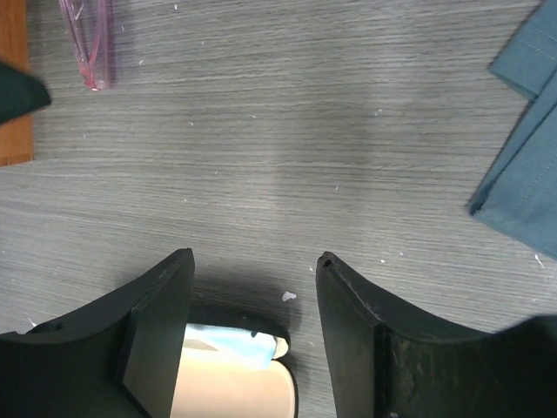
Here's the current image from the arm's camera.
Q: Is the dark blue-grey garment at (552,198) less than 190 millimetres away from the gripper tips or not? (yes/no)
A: yes
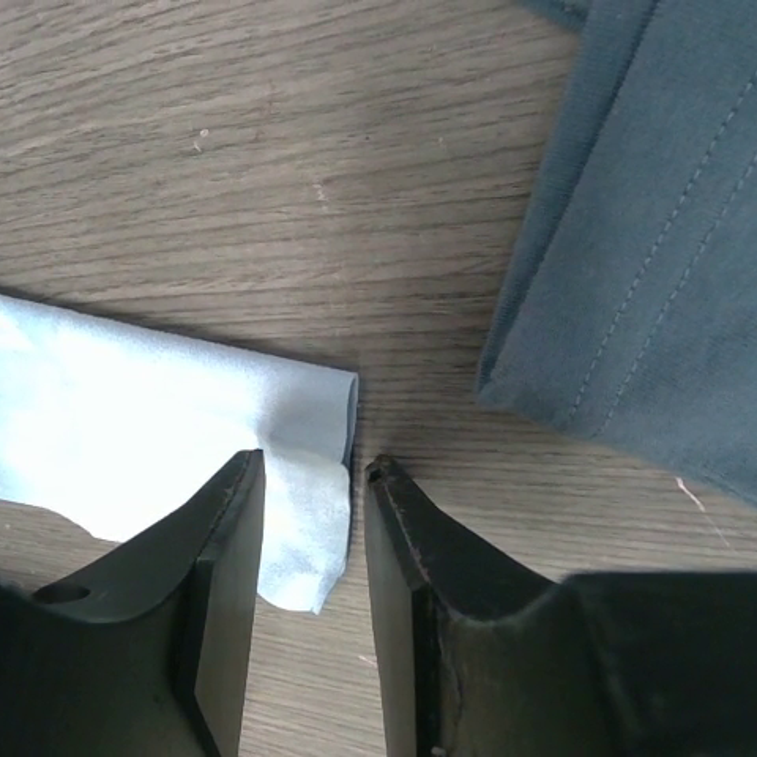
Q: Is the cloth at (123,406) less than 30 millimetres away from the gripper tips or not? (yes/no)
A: no
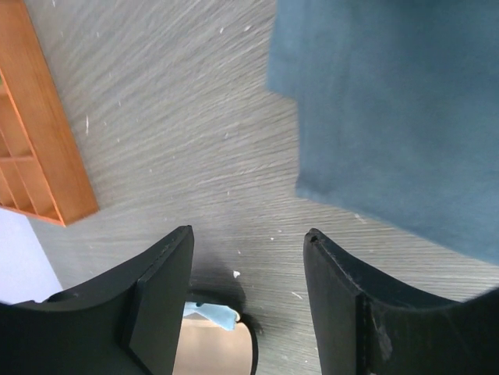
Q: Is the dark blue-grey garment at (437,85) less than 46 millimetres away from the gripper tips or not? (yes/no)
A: no
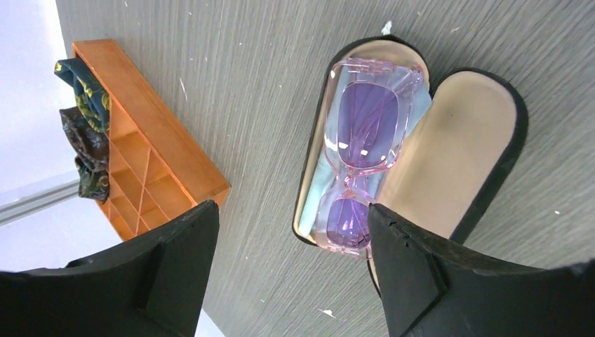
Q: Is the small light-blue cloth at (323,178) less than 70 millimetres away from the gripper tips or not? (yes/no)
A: yes
